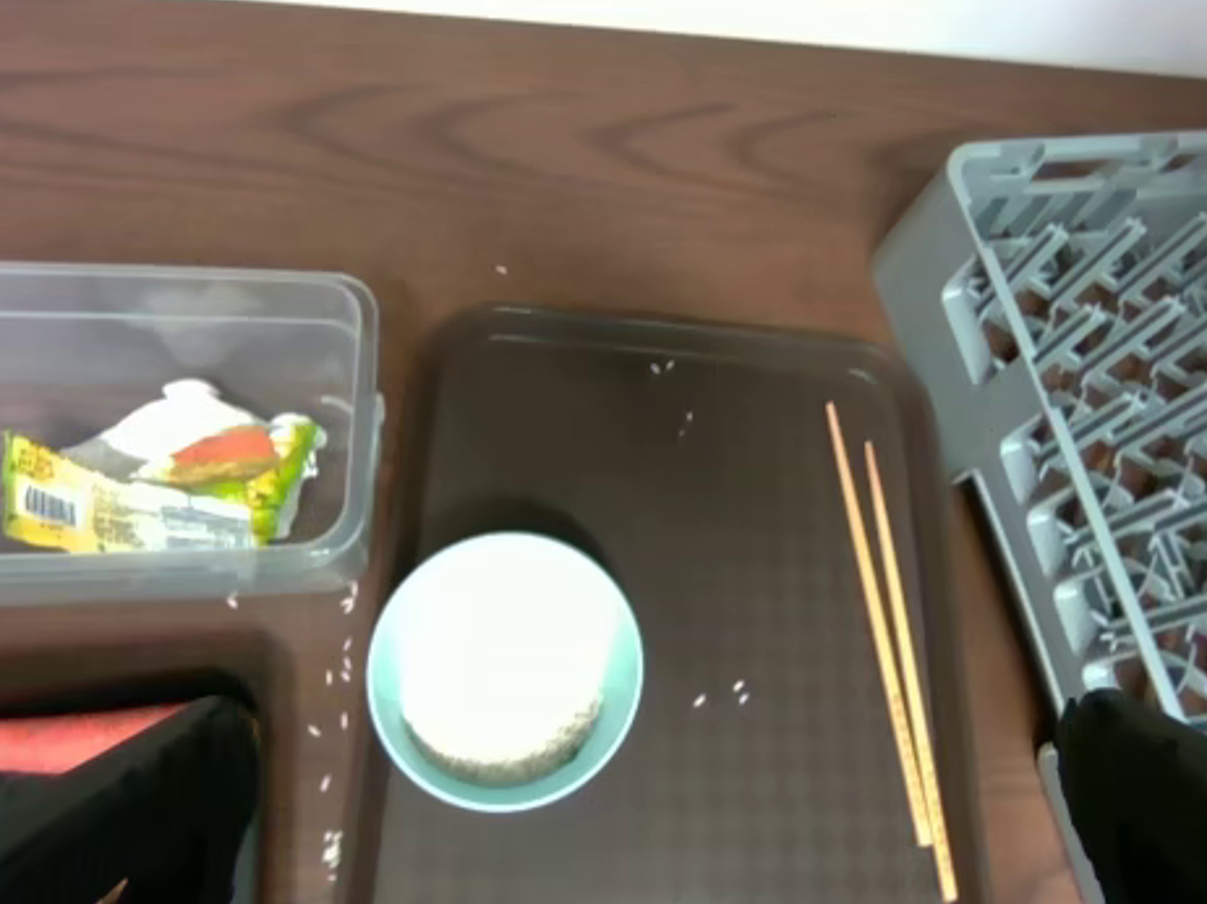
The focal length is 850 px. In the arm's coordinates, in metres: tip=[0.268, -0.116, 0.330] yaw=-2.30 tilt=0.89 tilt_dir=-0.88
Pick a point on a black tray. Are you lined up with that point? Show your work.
Black tray: at (617, 435)
Where the gripper would land if lowered vertically: (526, 796)
Offset right in the image ≈ 0.039 m
Offset up in the image ≈ 0.189 m
Image right, in the arm's axes = (cos(yaw), sin(yaw)) = (cos(-2.30), sin(-2.30)) = (-0.666, -0.746)
Image up, in the arm's axes = (-sin(yaw), cos(yaw)) = (0.746, -0.666)
Move = offset right × image right + offset up × image up = 0.039 × (-0.666, -0.746) + 0.189 × (0.746, -0.666) = (0.115, -0.155) m
New position = tip + move = (0.268, -0.116) + (0.115, -0.155) = (0.383, -0.271) m
Distance to move = √(0.115² + (-0.155)²) = 0.193 m
Lined up (within 0.02 m)? 0.193 ≥ 0.02, so no
